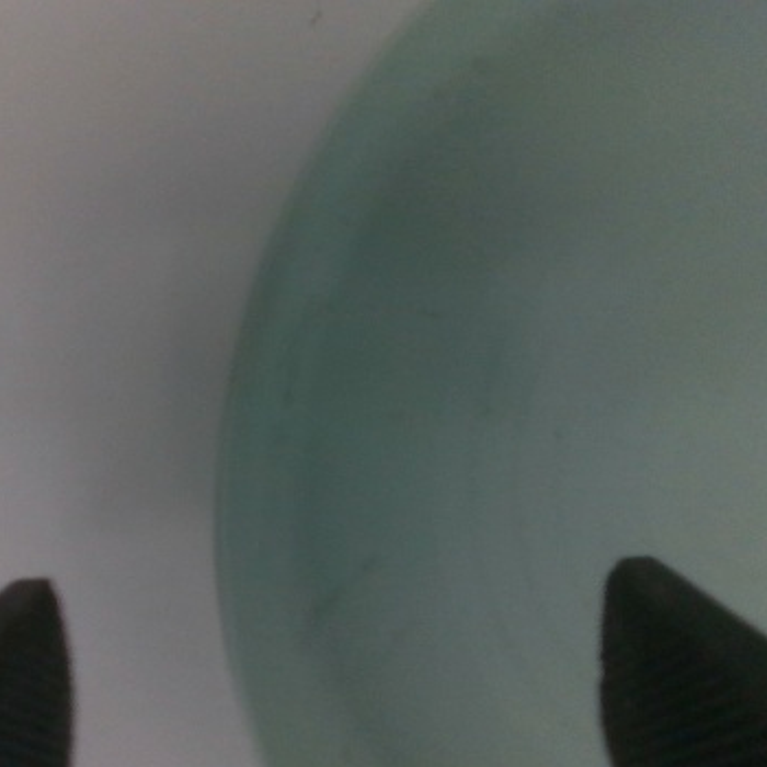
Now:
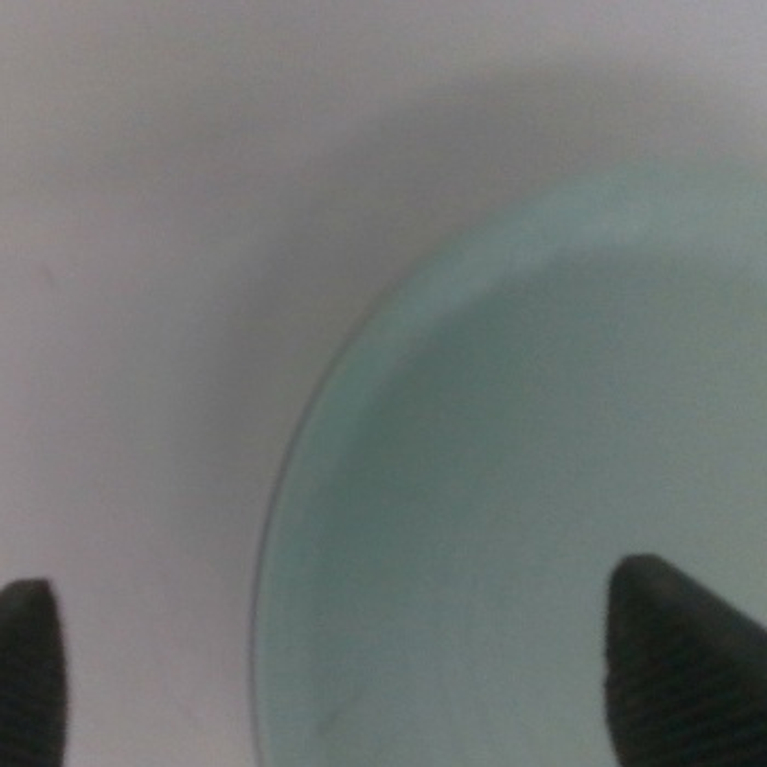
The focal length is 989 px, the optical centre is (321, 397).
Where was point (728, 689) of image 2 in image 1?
on the gripper
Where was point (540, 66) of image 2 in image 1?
out of view
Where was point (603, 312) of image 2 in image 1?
out of view
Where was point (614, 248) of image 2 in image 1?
out of view
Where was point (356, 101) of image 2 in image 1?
out of view
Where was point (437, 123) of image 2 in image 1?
out of view
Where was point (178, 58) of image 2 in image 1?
out of view
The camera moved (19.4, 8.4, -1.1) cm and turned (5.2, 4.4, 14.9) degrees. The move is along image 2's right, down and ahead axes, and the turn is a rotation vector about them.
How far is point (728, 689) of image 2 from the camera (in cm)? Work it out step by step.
Same point in image 1: it moves with the camera, so can't triangulate
Depth ≈ 8.9 cm
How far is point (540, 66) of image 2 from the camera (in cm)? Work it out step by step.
Same point in image 1: out of view, so can't triangulate
Depth ≈ 23.6 cm
